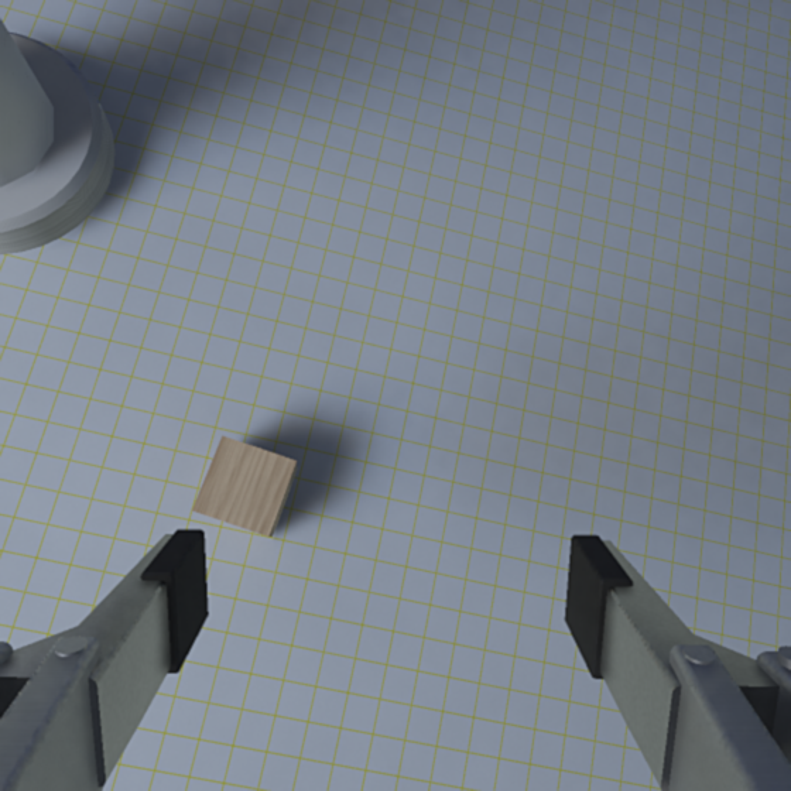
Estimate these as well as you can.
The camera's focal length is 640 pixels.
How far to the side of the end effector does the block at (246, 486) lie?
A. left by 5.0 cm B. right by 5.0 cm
A. left by 5.0 cm

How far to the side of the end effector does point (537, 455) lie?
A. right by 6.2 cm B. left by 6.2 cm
A. right by 6.2 cm

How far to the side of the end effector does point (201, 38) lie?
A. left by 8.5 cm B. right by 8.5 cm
A. left by 8.5 cm

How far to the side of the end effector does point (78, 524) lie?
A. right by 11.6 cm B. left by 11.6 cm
B. left by 11.6 cm

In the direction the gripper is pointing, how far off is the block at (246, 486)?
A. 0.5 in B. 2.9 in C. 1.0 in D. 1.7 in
B. 2.9 in

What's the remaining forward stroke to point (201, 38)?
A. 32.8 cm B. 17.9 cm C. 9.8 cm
B. 17.9 cm

